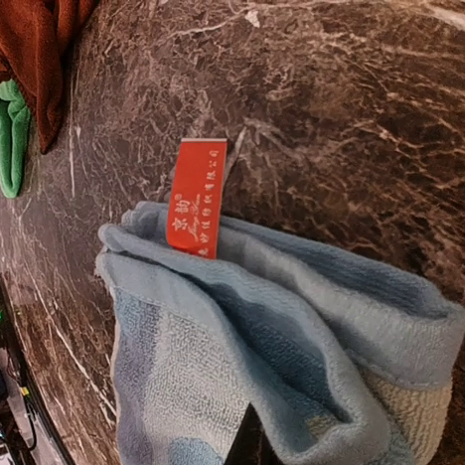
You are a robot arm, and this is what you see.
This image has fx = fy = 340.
### Up or down in the image: which way must the red tag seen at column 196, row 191 move to reach the rust towel seen at column 15, row 40? Format: JSON
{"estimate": "up"}

### Which way along the left-right axis of the frame is the hand from the rust towel seen at column 15, row 40? Format: JSON
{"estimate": "right"}

### left or right: which way must the red tag be moved to line up with the gripper? Format: JSON
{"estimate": "right"}

### With respect to the camera, is the red tag moved farther or closer when it's brought to the rust towel seen at column 15, row 40? Format: JSON
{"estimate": "farther"}

